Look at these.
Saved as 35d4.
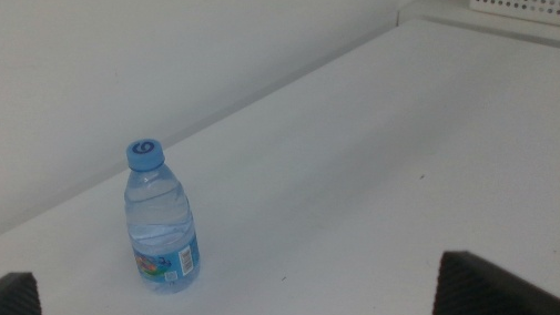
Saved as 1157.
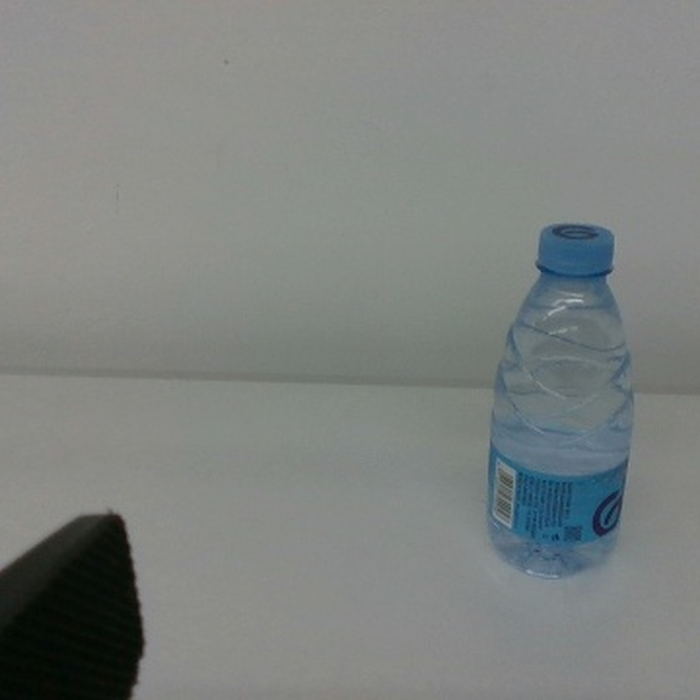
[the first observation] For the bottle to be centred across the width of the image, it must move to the right.
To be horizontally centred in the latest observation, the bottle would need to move left.
